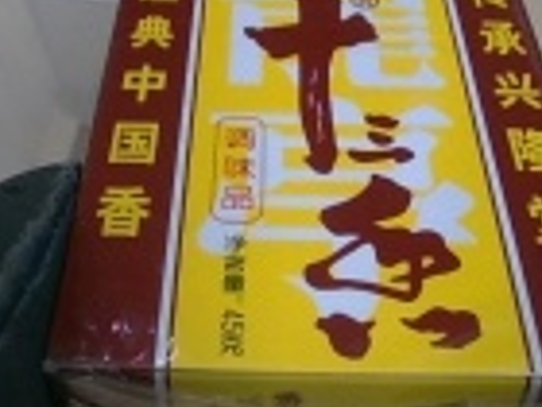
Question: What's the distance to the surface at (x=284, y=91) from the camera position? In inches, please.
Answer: 3.9 inches

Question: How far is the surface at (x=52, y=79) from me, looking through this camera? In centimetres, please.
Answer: 20.6 centimetres

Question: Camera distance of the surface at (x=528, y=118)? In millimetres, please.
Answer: 97 millimetres

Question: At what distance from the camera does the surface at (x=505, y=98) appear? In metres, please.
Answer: 0.099 metres

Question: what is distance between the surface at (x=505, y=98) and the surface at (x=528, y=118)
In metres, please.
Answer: 0.004 metres

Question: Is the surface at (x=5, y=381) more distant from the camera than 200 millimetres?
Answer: no

